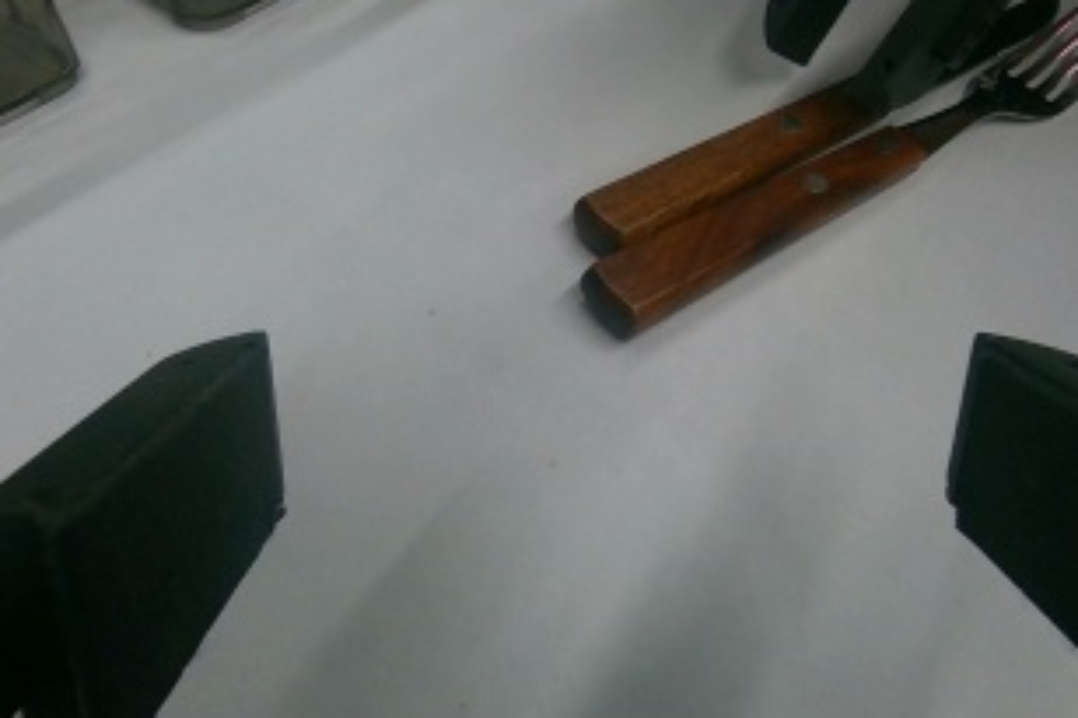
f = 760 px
**Any idea how wide the handle @ (666, 271) is in mm?**
15 millimeters

**i need the depth for the handle @ (666, 271)
1: 80 millimeters 2: 159 millimeters 3: 317 millimeters**
2: 159 millimeters

